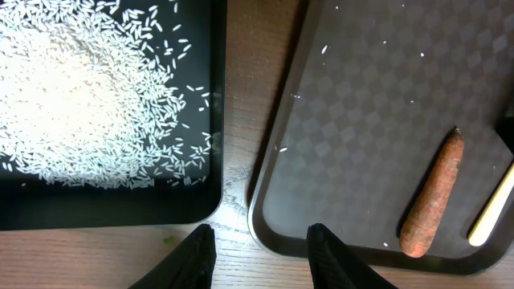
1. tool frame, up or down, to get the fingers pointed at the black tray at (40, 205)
down
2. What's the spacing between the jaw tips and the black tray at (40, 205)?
0.189 m
